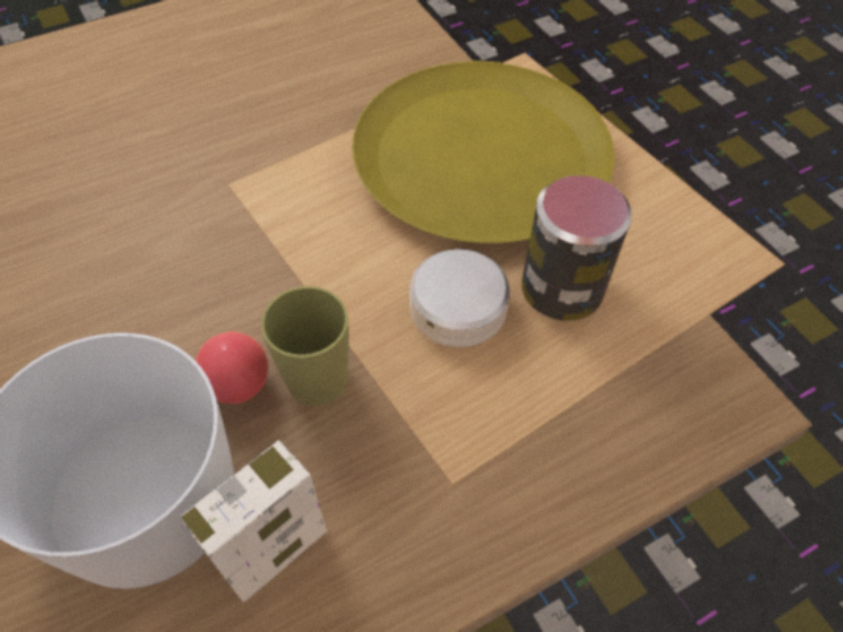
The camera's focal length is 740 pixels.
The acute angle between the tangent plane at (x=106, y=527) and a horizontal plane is 0 deg.
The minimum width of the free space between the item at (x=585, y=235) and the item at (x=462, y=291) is 0.7 inches.
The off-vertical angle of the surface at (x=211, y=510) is 90 deg.
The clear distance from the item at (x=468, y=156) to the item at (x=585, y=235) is 0.4 inches.
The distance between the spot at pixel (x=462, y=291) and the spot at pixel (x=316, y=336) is 5.0 inches.
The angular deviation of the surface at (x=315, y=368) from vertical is 3 deg.
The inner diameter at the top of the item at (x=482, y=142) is 10.2 inches.
